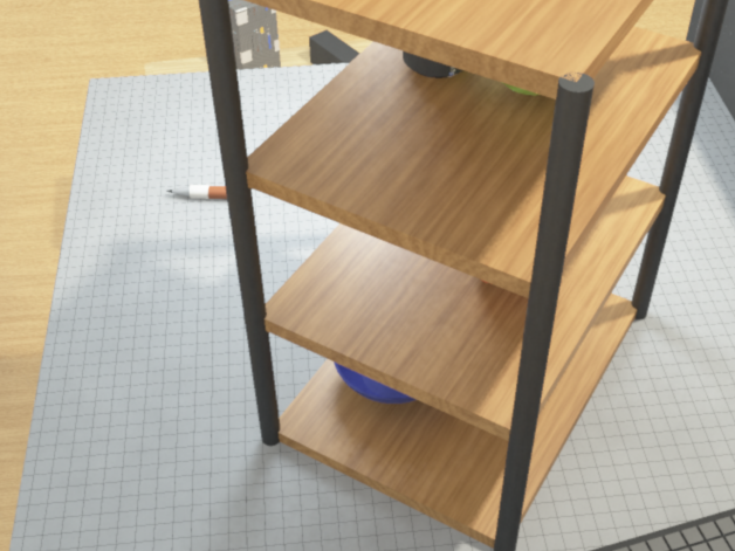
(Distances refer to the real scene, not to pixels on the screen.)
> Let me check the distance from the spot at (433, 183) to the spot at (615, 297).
Estimated: 483 millimeters.
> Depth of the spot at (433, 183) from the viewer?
I'd say 837 millimeters.
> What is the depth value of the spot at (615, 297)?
It's roughly 1240 millimeters from the lens.
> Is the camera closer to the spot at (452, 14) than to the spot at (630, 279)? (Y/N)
Y
